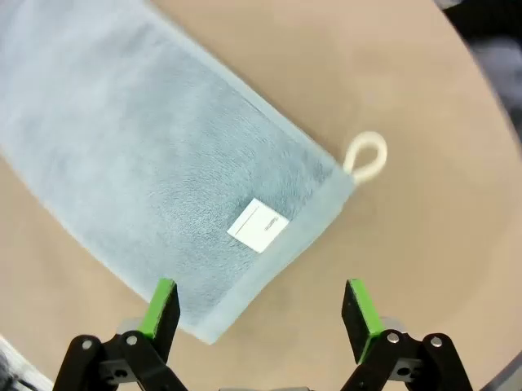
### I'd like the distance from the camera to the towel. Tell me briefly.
The depth is 7.7 inches.

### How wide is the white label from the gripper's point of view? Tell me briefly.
It's about 1.2 inches across.

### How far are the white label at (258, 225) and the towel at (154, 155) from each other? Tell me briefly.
Straight line: 3.5 inches.

